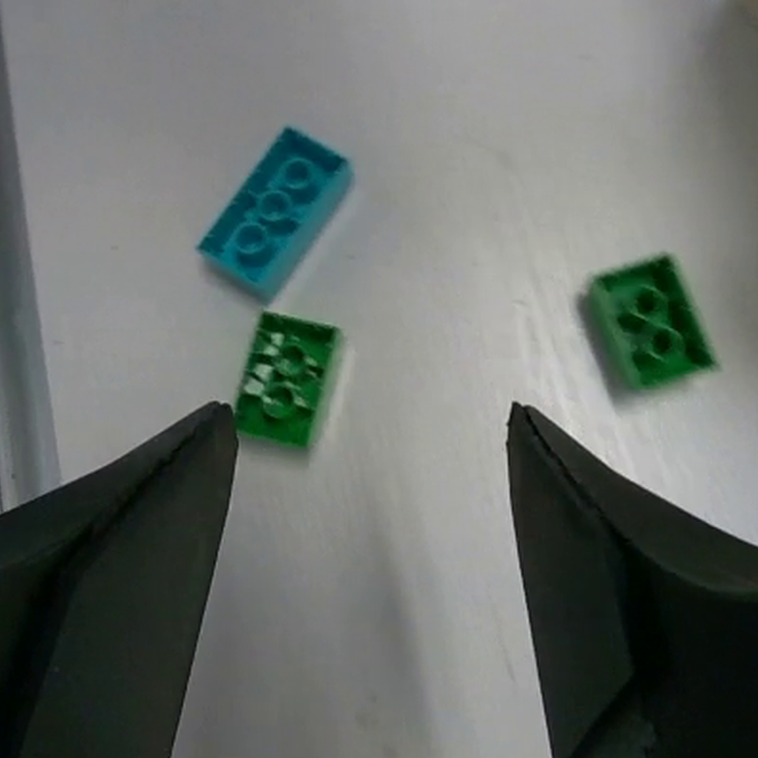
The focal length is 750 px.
Suppose the green lego @ 640,304 leans over sideways onto the small teal brick @ 293,193. Which side of the green lego @ 640,304 should be propped, left or right, camera's view?

Left.

With the camera looking straight north, which compass direction, east or west, leads from the small teal brick @ 293,193 toward the green lego @ 640,304?

East.

